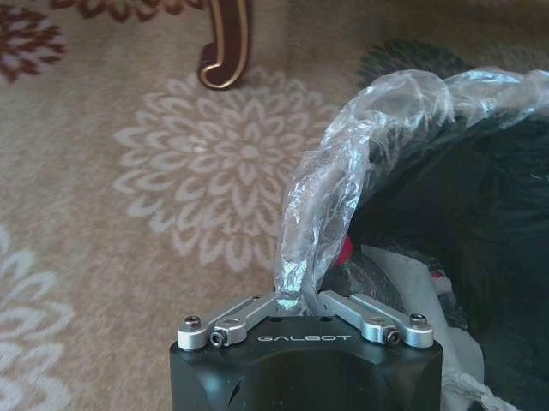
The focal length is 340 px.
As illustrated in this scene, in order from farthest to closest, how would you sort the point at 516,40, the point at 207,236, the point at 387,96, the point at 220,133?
the point at 516,40
the point at 220,133
the point at 207,236
the point at 387,96

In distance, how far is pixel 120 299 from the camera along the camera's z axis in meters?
0.462

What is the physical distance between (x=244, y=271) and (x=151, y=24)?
57.7 cm

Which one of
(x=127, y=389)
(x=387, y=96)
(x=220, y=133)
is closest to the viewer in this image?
(x=387, y=96)

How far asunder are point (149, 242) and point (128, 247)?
0.030 metres

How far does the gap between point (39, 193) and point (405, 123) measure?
21.35 inches

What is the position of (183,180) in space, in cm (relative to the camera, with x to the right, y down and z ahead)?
(-15.5, -5.0, 56.4)

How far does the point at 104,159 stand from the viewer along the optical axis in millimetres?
554

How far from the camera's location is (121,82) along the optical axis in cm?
63.2

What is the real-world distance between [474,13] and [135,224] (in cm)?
111.1

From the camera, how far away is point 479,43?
0.924 meters

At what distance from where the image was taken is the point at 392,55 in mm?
825

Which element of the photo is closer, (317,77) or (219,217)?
(219,217)

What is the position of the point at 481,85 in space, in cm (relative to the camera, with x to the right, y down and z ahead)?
(11.2, -6.8, 18.3)

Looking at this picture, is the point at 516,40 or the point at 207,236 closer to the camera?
the point at 207,236

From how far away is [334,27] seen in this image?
831mm

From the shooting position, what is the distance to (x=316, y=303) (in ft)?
0.533

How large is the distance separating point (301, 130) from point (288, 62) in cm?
18.9

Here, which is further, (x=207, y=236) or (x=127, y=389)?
(x=207, y=236)

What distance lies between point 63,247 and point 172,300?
17.5 cm

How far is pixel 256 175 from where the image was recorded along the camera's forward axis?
0.596 m

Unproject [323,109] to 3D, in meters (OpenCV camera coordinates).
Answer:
(0.098, -0.209, 0.698)

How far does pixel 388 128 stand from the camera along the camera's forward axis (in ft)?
0.555
